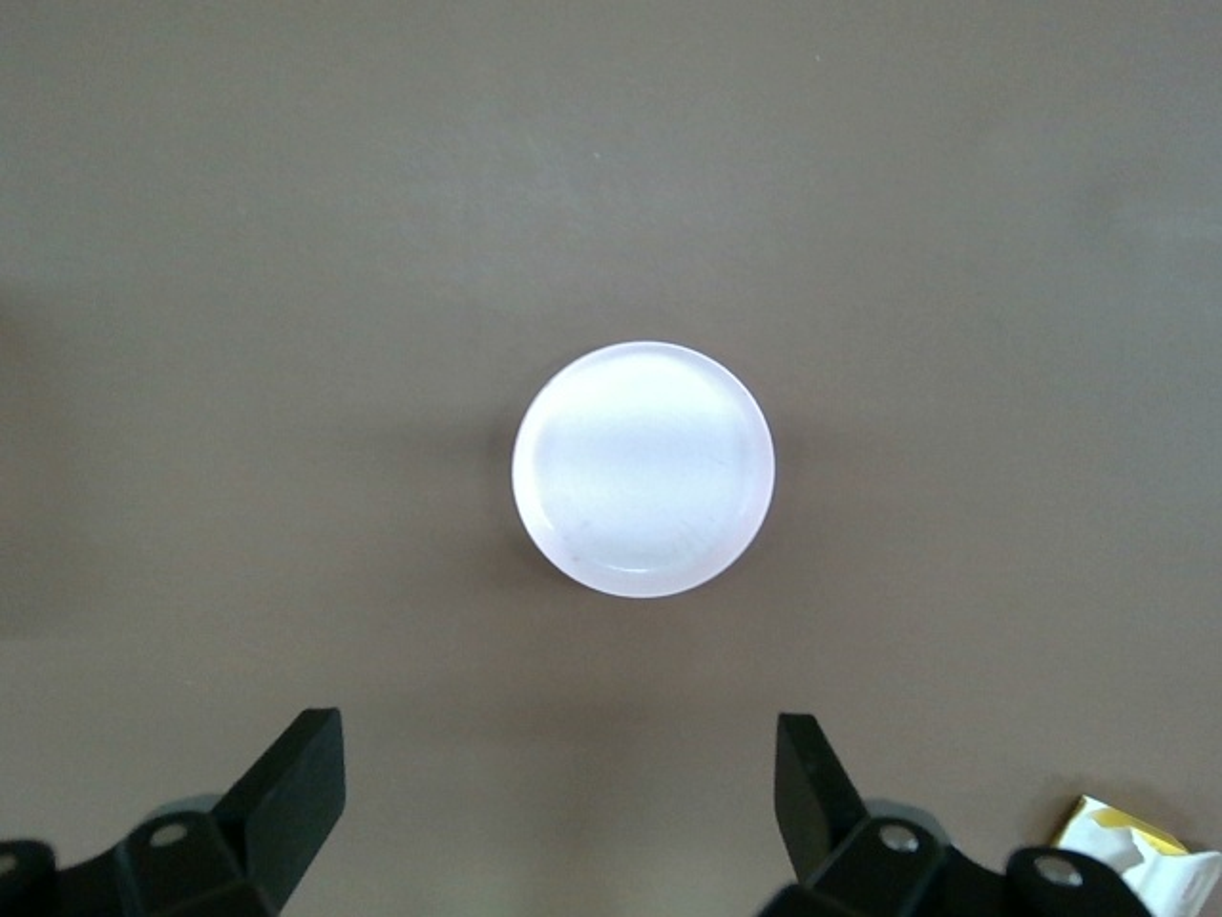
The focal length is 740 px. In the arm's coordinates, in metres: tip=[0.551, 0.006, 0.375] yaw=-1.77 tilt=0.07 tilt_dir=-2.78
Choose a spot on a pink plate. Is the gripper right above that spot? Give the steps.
Pink plate: at (646, 469)
Spot straight below the gripper: (576, 455)
Gap right in the picture: about 0.050 m
Gap up in the picture: about -0.011 m
Picture right, in the arm's axes = (cos(yaw), sin(yaw)) = (cos(-1.77), sin(-1.77)) = (-0.198, -0.980)
Picture up, in the arm's axes = (-sin(yaw), cos(yaw)) = (0.980, -0.198)
Move = gap right * picture right + gap up * picture up = 0.050 * (-0.198, -0.980) + (-0.011) * (0.980, -0.198) = (-0.021, -0.047) m
Target = tip + move = (0.551, 0.006) + (-0.021, -0.047) = (0.530, -0.041) m
Distance to move = sqrt((-0.021)^2 + (-0.047)^2) = 0.051 m
Lined up (within 0.02 m)? 0.051 >= 0.02, so no
